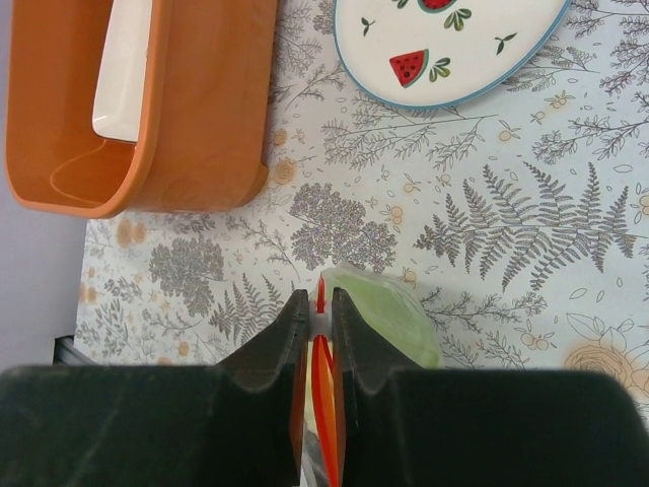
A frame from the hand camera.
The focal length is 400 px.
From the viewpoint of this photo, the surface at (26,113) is 451 mm away.
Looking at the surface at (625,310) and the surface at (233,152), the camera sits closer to the surface at (625,310).
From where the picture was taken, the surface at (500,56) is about 307 mm away.
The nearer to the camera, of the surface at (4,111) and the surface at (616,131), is the surface at (616,131).
